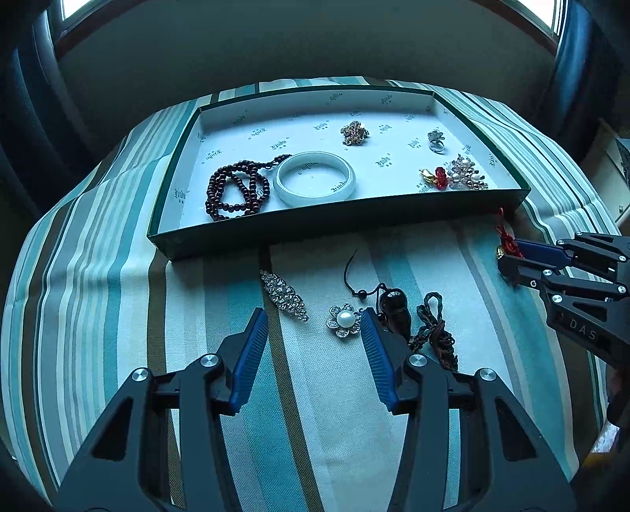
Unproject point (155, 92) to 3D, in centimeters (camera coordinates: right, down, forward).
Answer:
(-47.6, -48.6, 47.9)

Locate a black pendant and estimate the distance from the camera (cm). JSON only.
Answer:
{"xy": [394, 307], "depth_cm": 13.4}

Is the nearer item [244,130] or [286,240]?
[286,240]

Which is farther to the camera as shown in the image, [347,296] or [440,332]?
[347,296]

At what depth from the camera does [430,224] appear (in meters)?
0.179

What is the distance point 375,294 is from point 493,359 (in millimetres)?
101

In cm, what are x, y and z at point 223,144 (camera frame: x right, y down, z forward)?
(-10.6, -12.7, 24.4)

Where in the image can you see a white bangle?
[315,177]

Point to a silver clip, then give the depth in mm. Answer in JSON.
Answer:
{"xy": [284, 295], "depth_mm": 145}

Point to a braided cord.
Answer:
(433, 331)

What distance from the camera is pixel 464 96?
414 millimetres

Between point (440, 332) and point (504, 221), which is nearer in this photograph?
point (440, 332)

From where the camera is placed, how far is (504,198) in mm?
164

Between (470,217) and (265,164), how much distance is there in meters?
0.191

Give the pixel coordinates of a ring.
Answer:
(436, 141)

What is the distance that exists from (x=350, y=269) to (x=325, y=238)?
30 millimetres

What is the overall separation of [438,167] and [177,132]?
38.4 centimetres

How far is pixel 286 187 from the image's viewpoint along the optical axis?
200mm

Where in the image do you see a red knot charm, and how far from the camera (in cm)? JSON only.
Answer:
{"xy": [439, 177], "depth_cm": 19.5}

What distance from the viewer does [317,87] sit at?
254 millimetres

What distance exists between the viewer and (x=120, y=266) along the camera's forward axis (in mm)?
160

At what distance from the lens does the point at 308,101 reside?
26.7 centimetres

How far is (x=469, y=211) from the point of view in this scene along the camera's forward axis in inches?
6.89
